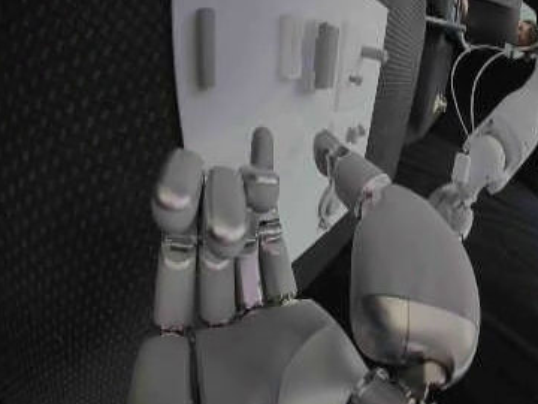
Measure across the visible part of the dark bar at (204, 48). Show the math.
Physical span: about 5.1 cm
Opposite edges: (204, 8), (204, 90)
Apparent span = 90 - 8 = 82 px
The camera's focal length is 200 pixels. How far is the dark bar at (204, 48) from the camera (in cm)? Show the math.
Distance = focal length * physical span / apparent span = 200 * 5.1 / 82 = 12.4 cm
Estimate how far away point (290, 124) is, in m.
0.244
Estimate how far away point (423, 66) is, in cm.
114.7
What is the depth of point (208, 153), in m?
0.176
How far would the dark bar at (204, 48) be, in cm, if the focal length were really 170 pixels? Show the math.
Distance = focal length * physical span / apparent span = 170 * 5.1 / 82 = 10.6 cm
